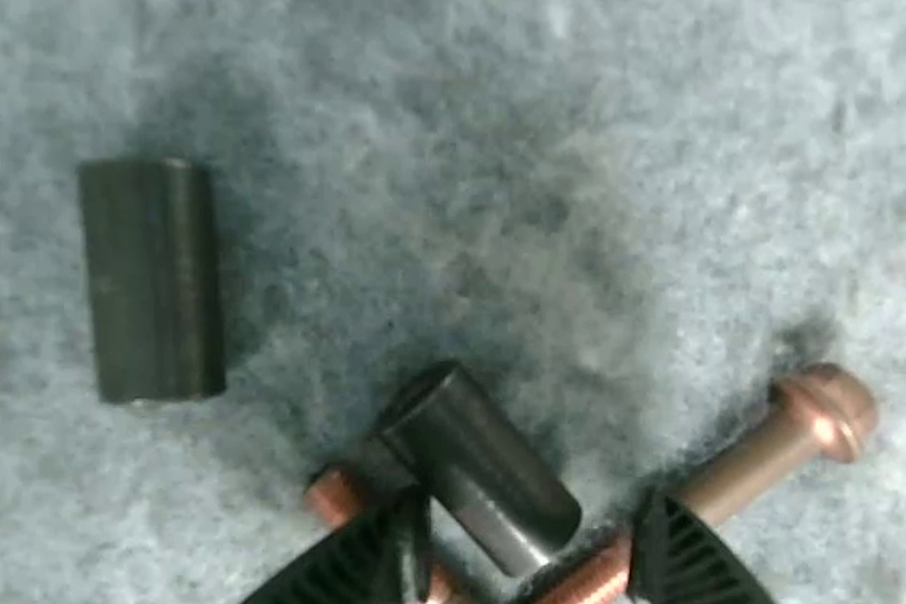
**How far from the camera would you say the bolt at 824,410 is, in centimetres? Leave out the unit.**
13.3

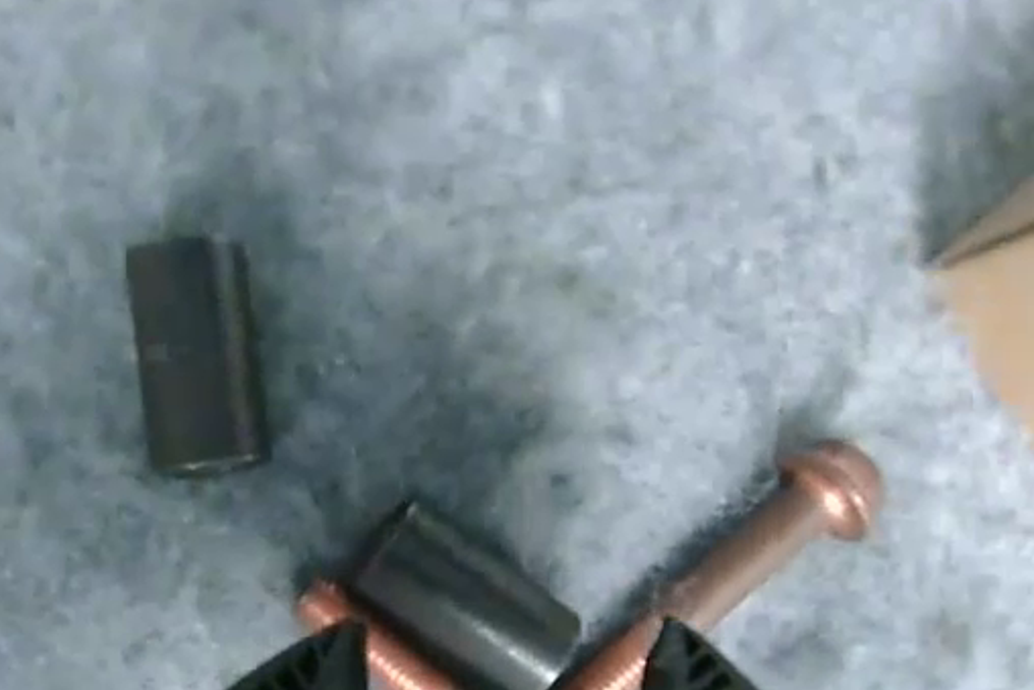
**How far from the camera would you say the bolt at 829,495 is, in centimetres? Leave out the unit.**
16.6

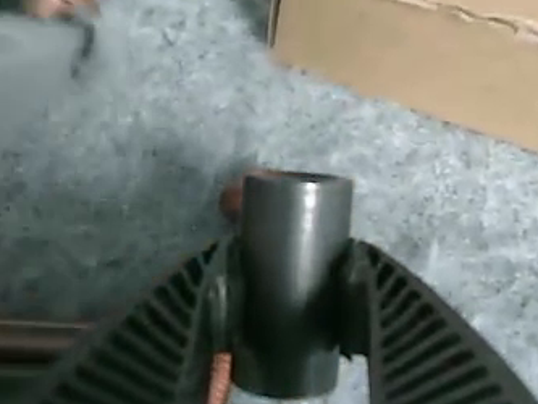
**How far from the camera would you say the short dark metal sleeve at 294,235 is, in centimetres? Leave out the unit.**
11.7

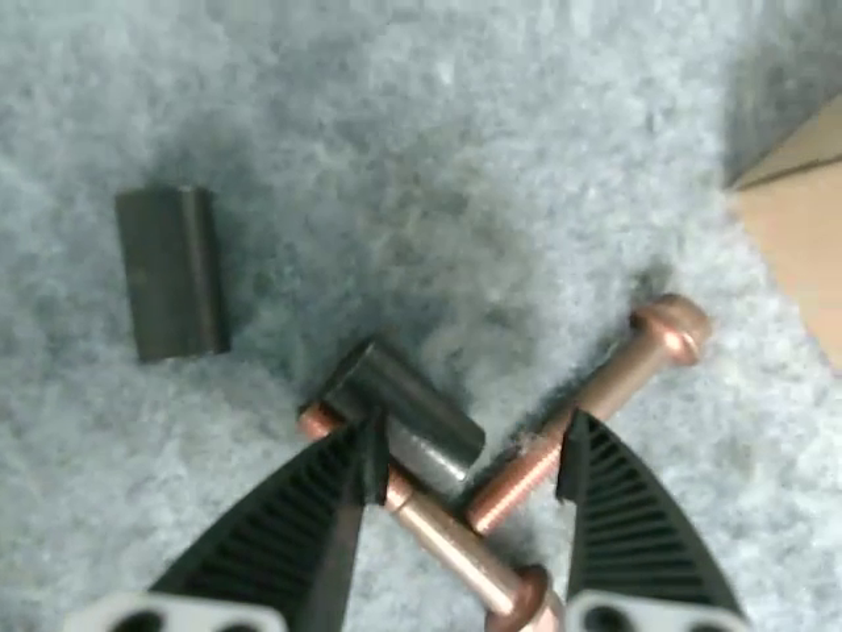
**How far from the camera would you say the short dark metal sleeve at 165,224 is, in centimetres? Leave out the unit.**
11.8

